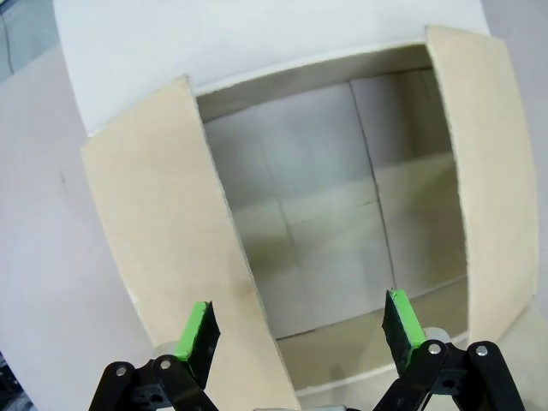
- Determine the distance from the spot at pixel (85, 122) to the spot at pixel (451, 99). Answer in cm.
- 25.1cm
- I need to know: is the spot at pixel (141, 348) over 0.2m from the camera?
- Yes
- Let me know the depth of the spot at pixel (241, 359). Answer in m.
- 0.176m
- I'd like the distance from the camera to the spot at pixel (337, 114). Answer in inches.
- 11.7in
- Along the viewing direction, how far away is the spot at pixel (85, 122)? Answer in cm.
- 20.0cm
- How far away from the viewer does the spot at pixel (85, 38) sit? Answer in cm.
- 17.4cm
